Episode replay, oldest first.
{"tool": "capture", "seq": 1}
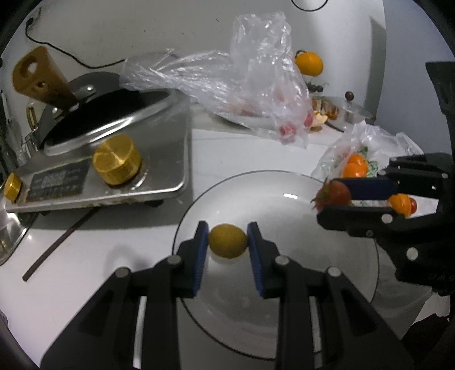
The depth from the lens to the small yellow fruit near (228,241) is 105 millimeters.
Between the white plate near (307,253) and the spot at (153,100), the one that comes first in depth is the white plate near (307,253).
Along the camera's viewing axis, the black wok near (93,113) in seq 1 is 193 millimeters out.
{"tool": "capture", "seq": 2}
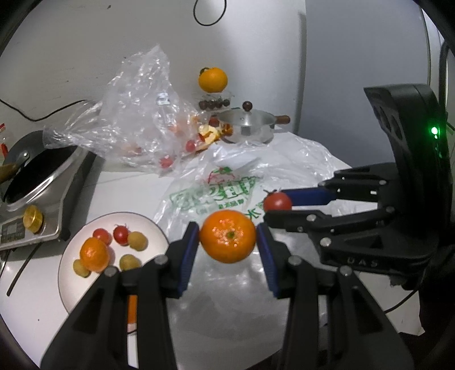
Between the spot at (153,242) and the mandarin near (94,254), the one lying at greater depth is the spot at (153,242).
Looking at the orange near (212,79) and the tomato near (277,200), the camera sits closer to the tomato.
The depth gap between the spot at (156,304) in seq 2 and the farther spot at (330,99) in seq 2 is 442 millimeters.
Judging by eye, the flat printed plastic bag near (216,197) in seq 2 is 297 millimeters from the camera.
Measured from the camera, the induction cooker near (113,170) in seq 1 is 107 millimeters away.
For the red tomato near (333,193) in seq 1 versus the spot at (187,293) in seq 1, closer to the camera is the spot at (187,293) in seq 1.
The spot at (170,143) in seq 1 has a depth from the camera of 148 millimeters.
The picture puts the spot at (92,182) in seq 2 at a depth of 335 millimeters.
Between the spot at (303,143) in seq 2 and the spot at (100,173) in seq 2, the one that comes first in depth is the spot at (303,143) in seq 2.
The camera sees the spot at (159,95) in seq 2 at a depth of 327 millimeters.
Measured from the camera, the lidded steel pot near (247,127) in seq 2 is 419 millimeters away.
